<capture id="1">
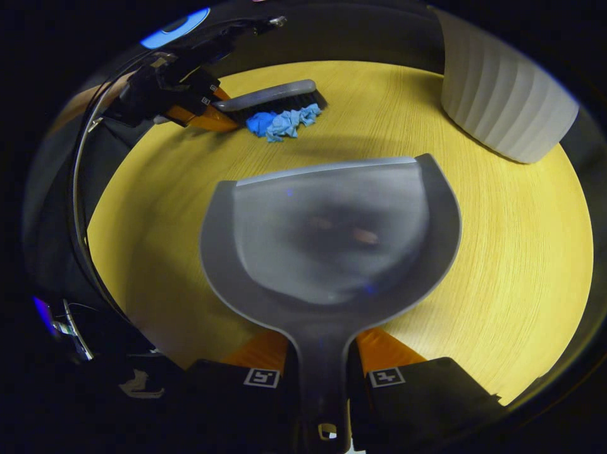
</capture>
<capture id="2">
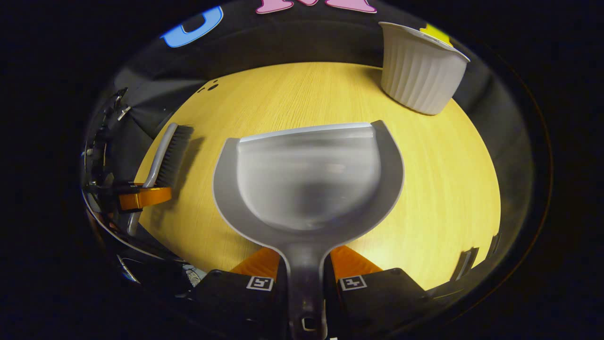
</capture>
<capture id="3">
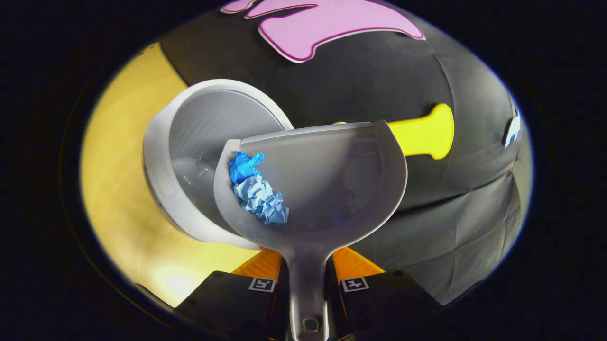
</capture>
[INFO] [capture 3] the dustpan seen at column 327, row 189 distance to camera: 167 millimeters
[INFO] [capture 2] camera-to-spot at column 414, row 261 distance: 122 millimeters
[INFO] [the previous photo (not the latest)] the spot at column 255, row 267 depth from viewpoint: 85 millimeters
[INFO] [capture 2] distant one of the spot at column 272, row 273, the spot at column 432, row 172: the spot at column 432, row 172
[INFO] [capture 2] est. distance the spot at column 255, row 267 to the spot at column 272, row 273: 15 millimeters
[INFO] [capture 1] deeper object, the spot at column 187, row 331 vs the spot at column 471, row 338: the spot at column 187, row 331
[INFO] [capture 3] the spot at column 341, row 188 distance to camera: 165 millimeters
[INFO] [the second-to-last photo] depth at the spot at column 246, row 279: 62 millimeters
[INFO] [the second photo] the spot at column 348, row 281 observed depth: 62 millimeters
